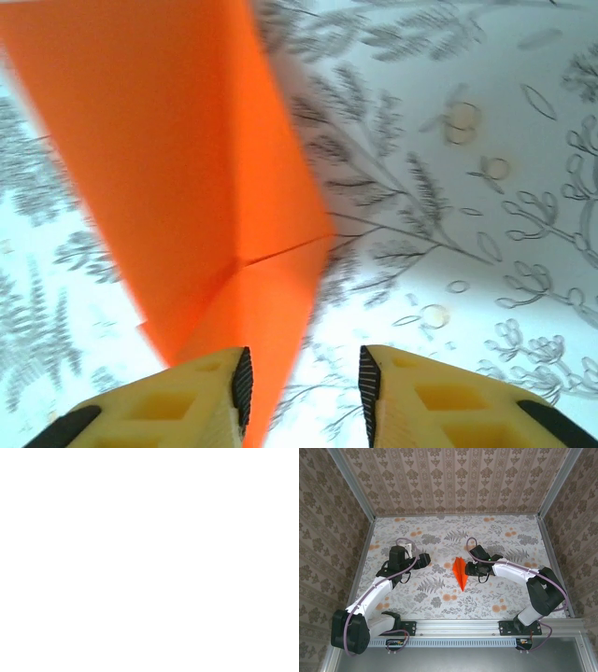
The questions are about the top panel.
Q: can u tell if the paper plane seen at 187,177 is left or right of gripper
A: left
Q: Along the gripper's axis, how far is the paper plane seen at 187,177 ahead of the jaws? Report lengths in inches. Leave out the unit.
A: 2.0
